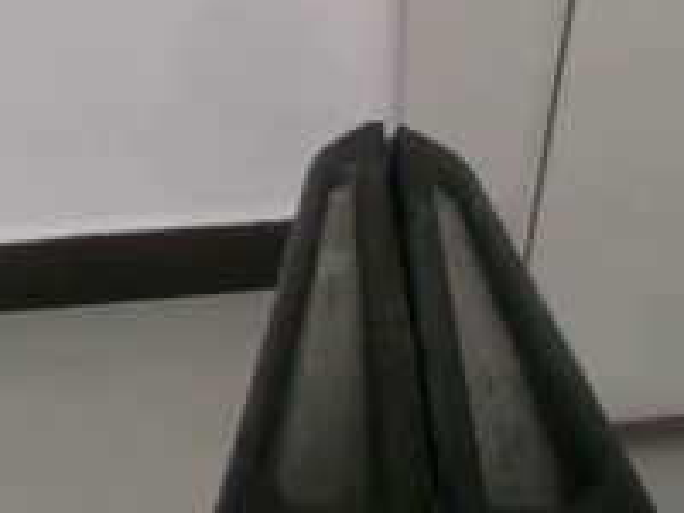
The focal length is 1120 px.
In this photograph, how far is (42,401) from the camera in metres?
0.730

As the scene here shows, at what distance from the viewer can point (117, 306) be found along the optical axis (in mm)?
774

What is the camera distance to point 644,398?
0.582 meters

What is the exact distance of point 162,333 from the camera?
76.7 centimetres

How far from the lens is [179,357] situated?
0.756 metres
